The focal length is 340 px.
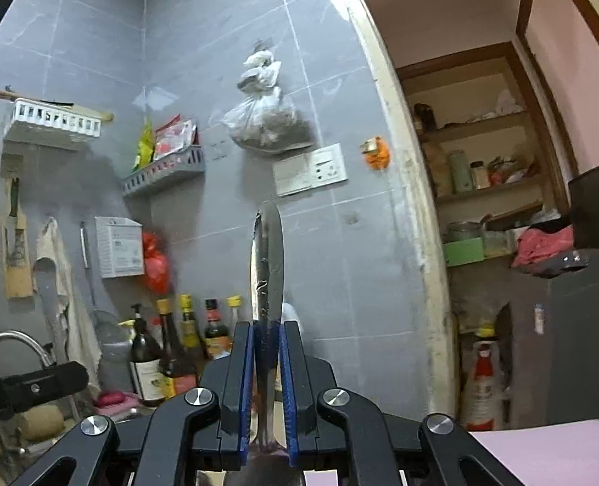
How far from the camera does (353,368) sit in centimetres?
71.7

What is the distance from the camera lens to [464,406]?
141.3cm

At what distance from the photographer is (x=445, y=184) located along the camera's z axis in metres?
1.809

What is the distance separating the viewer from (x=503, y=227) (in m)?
1.637

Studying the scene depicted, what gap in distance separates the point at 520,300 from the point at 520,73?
1.334 metres

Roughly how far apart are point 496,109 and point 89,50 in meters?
2.000

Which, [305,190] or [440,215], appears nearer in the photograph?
[305,190]

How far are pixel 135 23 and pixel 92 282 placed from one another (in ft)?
3.310

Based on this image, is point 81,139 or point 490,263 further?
point 490,263

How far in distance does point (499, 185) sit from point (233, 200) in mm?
1534

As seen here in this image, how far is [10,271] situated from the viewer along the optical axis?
1.776 feet

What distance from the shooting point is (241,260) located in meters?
0.840

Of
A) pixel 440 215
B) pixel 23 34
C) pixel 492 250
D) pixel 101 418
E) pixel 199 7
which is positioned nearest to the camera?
pixel 101 418

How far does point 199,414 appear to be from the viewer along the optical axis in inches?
2.75

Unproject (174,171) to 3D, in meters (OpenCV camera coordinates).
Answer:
(-0.315, -0.183, 0.805)

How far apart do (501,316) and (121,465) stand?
1.737 m

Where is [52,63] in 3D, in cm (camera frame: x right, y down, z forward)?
(-70.0, -53.5, 68.2)

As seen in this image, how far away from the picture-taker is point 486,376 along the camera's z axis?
136.0 centimetres

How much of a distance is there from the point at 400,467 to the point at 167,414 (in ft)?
0.190

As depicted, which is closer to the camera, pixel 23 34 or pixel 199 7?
pixel 23 34

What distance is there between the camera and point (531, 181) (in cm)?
158.5

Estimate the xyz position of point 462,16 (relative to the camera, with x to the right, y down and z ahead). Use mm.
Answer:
(1072, -1409, 1591)

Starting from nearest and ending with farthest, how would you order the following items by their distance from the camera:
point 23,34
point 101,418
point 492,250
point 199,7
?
point 101,418, point 23,34, point 199,7, point 492,250
